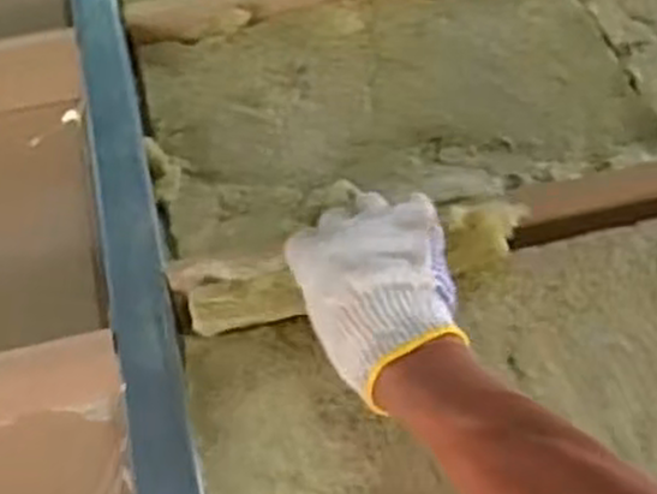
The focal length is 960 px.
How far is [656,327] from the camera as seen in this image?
2.079 feet

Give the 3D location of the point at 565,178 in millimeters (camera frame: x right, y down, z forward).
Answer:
(177, -51, 709)

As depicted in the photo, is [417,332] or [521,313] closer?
[417,332]

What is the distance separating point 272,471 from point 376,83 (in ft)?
1.20

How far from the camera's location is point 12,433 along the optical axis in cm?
65.3

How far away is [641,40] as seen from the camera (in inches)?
32.18

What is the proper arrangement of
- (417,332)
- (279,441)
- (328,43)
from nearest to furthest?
(417,332)
(279,441)
(328,43)

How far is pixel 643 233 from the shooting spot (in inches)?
26.61

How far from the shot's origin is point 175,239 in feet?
2.38

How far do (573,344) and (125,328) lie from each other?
0.964 ft

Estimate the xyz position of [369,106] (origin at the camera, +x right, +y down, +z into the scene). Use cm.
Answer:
(3.4, -11.8, 79.9)

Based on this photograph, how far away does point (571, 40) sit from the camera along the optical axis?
0.82 metres

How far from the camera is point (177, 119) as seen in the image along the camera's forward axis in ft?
2.61

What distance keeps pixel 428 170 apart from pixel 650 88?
0.684 ft

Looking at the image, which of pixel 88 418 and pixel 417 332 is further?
pixel 88 418

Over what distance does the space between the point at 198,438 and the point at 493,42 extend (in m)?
0.44

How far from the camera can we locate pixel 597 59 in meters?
0.81

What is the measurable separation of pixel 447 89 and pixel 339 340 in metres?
0.33

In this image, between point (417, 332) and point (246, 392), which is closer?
point (417, 332)

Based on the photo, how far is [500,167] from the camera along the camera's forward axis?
2.408 feet

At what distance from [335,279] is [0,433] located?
0.879 feet

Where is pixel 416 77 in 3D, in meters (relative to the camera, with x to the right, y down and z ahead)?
(0.075, -0.145, 0.812)

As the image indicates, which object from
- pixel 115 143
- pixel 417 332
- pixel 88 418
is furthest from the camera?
pixel 115 143
